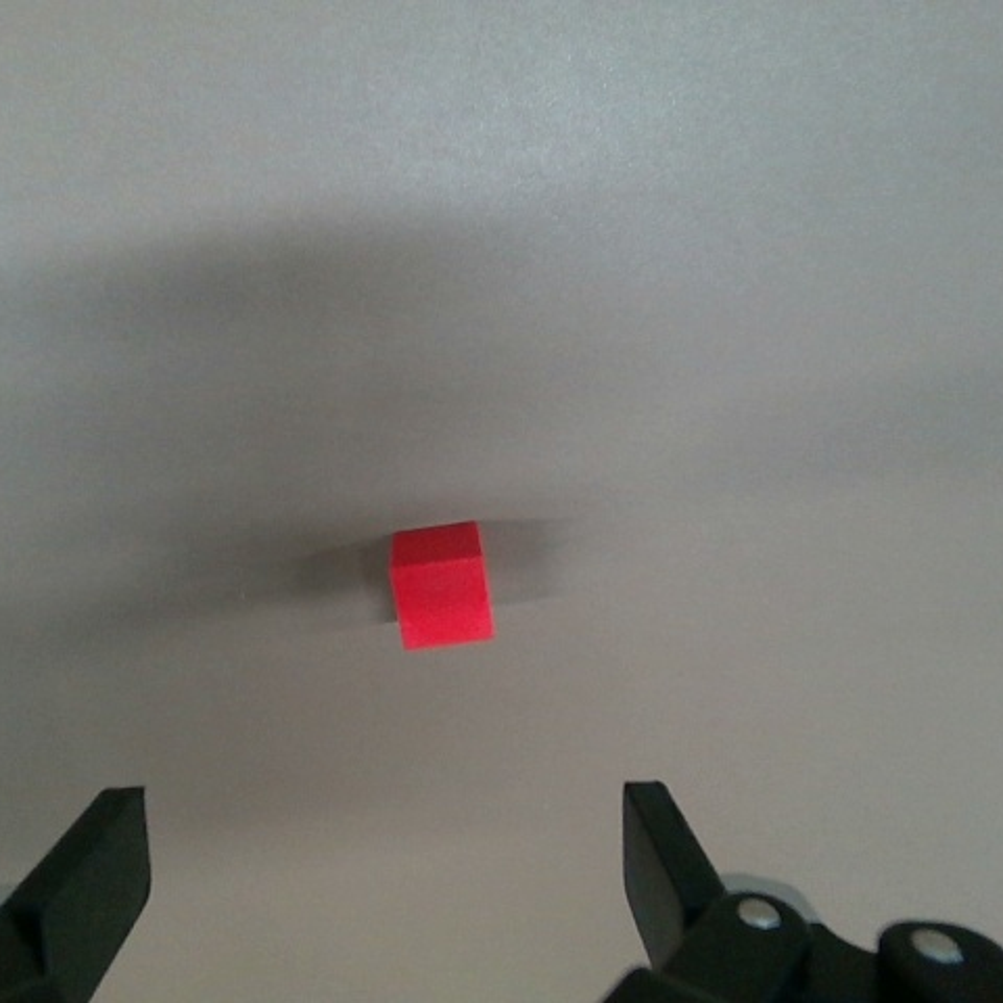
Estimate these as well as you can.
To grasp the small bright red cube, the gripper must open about 3.5 cm.
